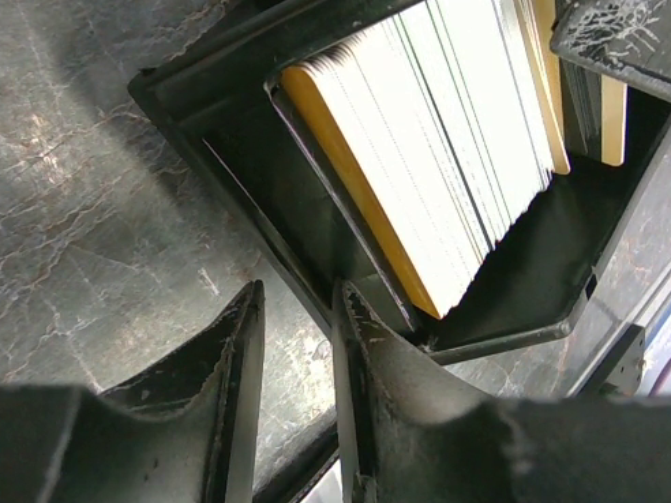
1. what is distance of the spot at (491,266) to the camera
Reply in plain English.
Maybe 0.174 m.
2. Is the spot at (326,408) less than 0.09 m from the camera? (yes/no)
no
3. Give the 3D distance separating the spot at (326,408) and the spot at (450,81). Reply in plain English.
Straight line: 0.138 m.
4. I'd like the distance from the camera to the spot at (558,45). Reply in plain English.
The depth is 0.126 m.
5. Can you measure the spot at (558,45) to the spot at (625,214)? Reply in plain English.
Straight line: 0.069 m.
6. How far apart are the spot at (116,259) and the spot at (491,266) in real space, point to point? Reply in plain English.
roughly 0.114 m
